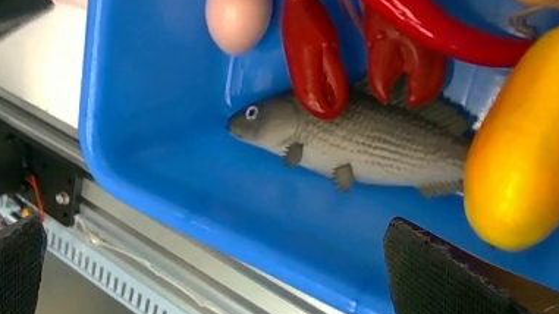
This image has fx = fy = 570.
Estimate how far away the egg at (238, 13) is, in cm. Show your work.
True span ≈ 4.6 cm
Endpoints: (206, 13), (270, 13)
Span in pixels = 270 - 206 = 64 px
Depth = focal length * true span / span in pixels = 570 * 4.6 / 64 = 41.0 cm
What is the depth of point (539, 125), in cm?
27.4
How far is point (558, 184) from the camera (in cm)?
27.4
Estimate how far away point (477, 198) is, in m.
0.30
